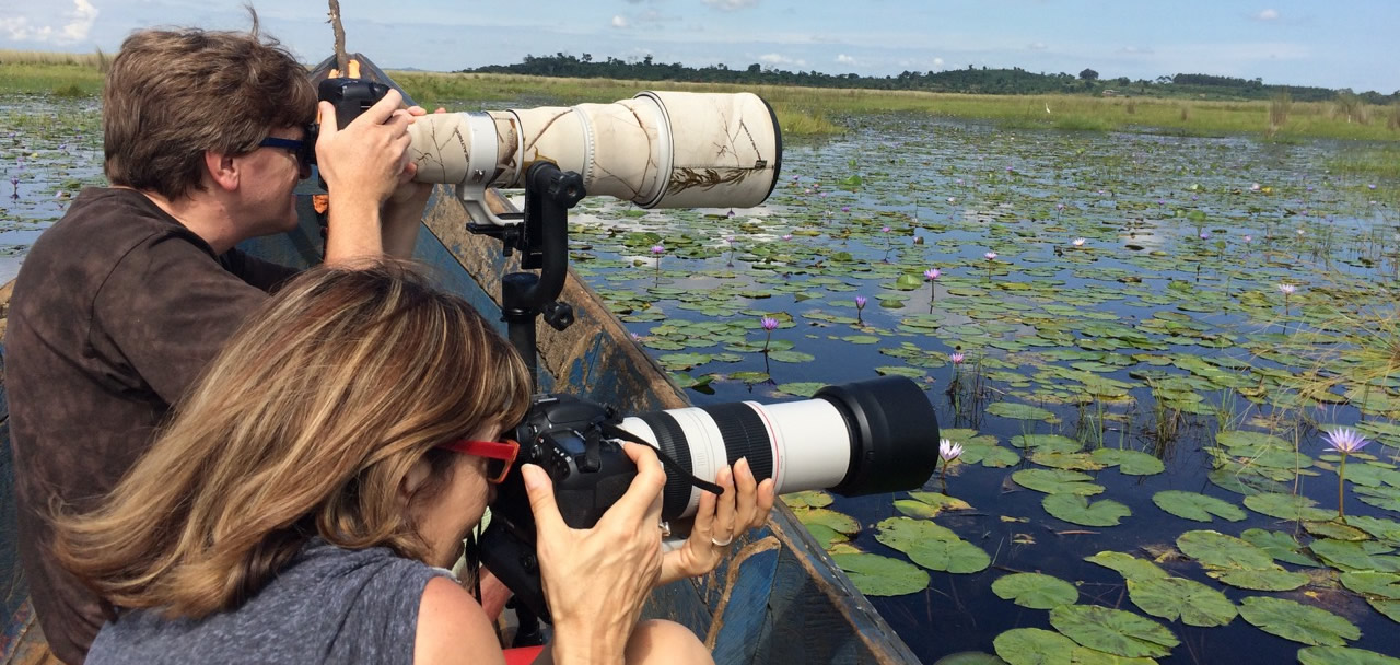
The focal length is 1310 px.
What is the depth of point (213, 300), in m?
1.241
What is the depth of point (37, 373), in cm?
127.4
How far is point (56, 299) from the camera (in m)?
1.256
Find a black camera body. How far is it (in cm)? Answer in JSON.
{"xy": [570, 476], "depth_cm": 108.5}
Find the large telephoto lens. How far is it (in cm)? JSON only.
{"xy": [614, 149], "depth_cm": 159.1}
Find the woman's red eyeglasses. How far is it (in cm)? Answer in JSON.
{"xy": [491, 455], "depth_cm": 108.3}
